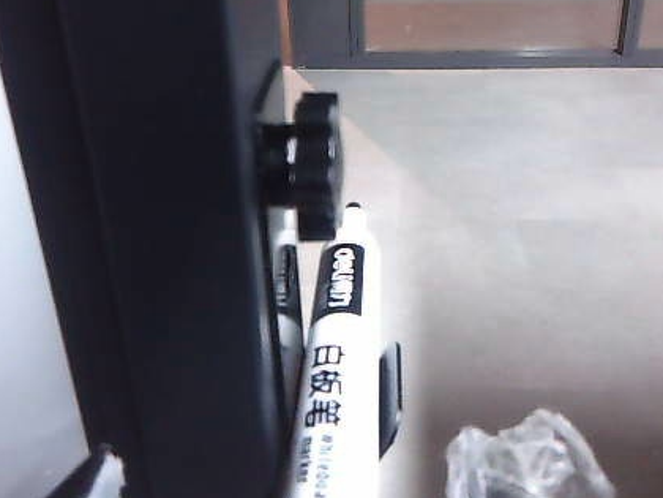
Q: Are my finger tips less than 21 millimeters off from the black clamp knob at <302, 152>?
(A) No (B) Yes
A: A
